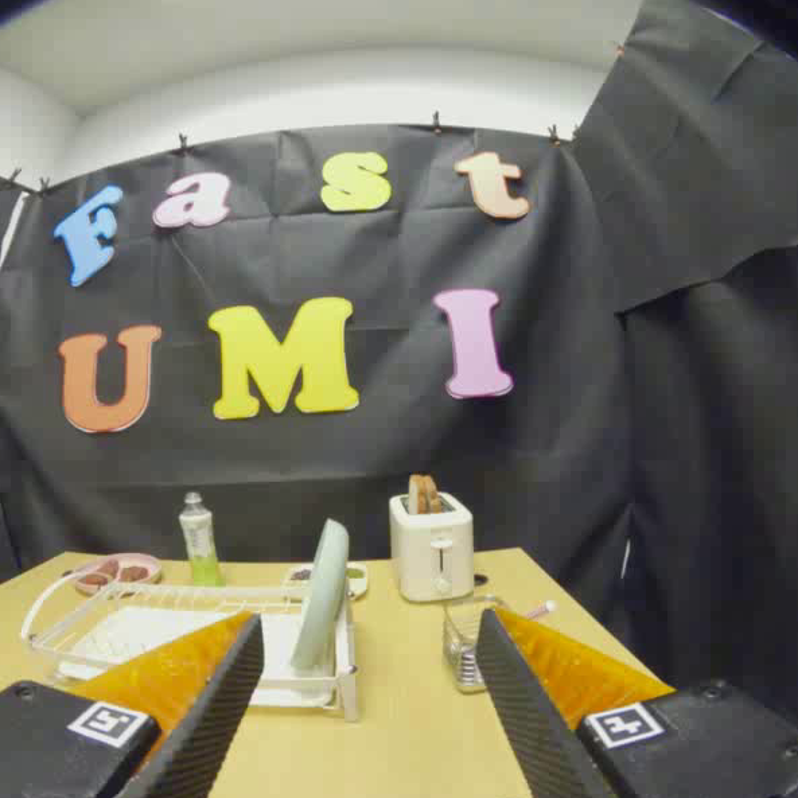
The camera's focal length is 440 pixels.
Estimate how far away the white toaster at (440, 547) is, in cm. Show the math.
Physical size ~ 13.0 cm
Edge pixels: (392, 549), (472, 546)
Size in the image = sqrt((472 - 392)**2 + (549 - 546)**2) = 80 px
Distance = focal length * physical size / size in the image = 440 * 13.0 / 80 = 71.5 cm
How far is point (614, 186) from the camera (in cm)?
84.2
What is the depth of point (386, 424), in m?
1.016
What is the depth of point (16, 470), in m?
0.925
